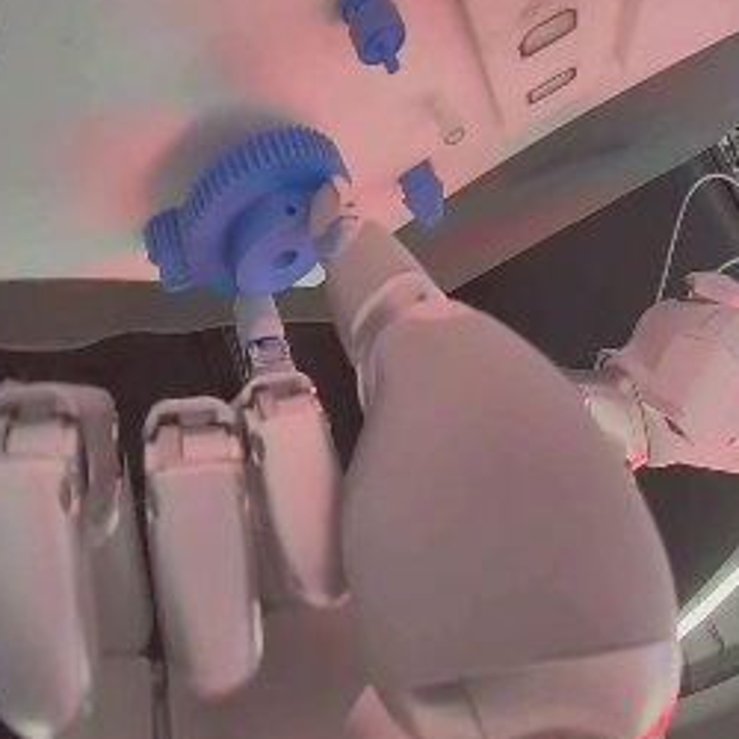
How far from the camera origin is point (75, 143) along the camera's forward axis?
84 millimetres

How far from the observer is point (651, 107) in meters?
0.225

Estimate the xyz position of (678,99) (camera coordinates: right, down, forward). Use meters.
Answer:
(0.236, -0.164, 0.221)

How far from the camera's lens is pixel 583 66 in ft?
0.464

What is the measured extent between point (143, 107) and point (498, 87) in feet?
0.421

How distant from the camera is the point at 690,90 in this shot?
0.212m

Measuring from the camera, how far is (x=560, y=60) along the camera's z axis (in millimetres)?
132

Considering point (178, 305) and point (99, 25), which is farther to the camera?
point (178, 305)

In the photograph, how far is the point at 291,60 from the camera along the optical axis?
10.0 centimetres

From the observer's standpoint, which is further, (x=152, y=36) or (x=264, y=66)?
(x=264, y=66)

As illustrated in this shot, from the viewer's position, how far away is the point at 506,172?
25.9 cm

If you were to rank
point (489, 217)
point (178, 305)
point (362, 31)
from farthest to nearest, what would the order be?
point (489, 217) → point (178, 305) → point (362, 31)

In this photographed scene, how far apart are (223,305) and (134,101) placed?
0.171 metres

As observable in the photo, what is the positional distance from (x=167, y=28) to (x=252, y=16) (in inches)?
0.84

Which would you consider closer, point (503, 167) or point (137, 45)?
point (137, 45)

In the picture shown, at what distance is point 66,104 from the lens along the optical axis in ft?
0.238

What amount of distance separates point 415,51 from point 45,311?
0.180 meters

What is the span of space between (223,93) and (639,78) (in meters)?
0.226

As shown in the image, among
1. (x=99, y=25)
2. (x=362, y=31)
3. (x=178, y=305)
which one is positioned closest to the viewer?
(x=99, y=25)

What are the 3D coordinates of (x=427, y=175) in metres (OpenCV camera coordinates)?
(0.030, -0.081, 0.197)

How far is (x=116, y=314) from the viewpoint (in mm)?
191

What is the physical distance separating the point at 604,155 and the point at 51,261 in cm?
39.5

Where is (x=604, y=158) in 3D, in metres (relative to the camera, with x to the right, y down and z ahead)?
(0.217, -0.155, 0.310)
